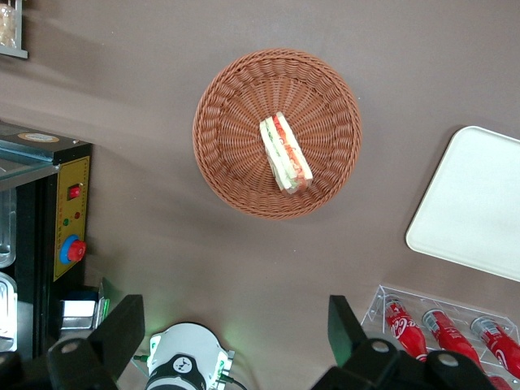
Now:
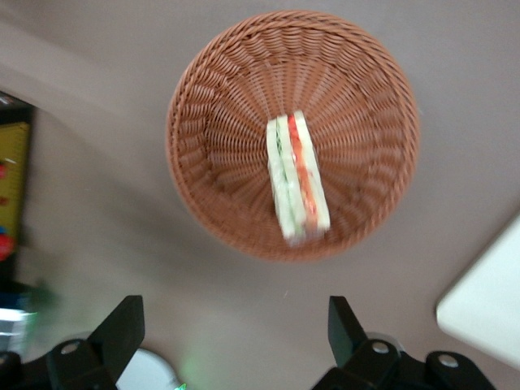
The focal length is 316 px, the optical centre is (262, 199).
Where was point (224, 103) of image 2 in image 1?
[227, 116]
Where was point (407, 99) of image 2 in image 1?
[346, 91]
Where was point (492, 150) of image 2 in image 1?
[412, 115]
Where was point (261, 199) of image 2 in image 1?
[264, 178]
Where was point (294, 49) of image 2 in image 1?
[268, 72]
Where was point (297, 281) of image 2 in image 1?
[301, 238]
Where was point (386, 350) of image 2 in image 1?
on the gripper
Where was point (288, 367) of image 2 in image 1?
[308, 312]
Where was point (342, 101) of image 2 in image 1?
[306, 100]
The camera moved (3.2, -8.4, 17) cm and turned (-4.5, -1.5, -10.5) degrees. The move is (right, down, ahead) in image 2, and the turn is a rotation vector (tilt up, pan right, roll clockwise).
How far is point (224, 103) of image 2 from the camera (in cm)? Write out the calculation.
Same point in image 1: (227, 116)
Lens distortion: small
Without the rotation = (227, 116) rotated by (4.5, 1.5, 10.5) degrees = (253, 85)
Shift in x = 253 - 224 = 29 px
Pixels from centre = 253 - 262 = -9 px
Depth = (focal length × move right - pixels from centre × move ahead) / shift = (316 × 3.2 - (-9) × 17) / 29 = (1011.2 - (-153)) / 29 = 1164.2 / 29 = 40.1 cm
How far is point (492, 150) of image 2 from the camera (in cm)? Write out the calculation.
Same point in image 1: (412, 115)
Lens distortion: small
Without the rotation = (412, 115) rotated by (4.5, 1.5, 10.5) degrees = (441, 117)
Shift in x = 441 - 492 = -51 px
Pixels from centre = 441 - 262 = 179 px
Depth = (focal length × move right - pixels from centre × move ahead) / shift = (316 × 3.2 - 179 × 17) / (-51) = (1011.2 - 3043) / (-51) = -2031.8 / (-51) = 39.8 cm
